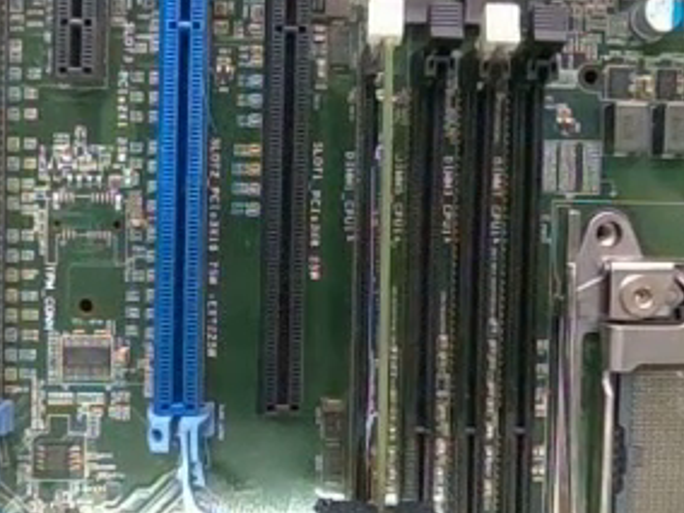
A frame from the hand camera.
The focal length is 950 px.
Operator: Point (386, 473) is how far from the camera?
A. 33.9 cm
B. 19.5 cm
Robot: B
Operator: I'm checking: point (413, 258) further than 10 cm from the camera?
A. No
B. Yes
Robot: B
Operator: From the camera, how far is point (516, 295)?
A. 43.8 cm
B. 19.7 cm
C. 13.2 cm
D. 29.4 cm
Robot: B
